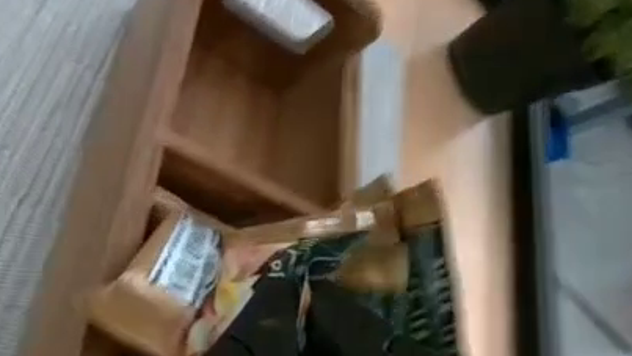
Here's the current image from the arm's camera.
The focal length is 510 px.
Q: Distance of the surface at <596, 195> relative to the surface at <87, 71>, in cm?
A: Looks like 336.8 centimetres.
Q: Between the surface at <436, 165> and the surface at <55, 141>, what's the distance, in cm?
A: The distance is about 22.9 centimetres.
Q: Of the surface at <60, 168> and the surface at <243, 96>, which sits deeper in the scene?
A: That's the surface at <243, 96>.
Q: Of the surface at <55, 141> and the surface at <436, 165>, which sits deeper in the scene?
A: The surface at <436, 165> is more distant.
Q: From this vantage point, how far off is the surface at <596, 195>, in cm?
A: The surface at <596, 195> sits about 309.6 centimetres away.
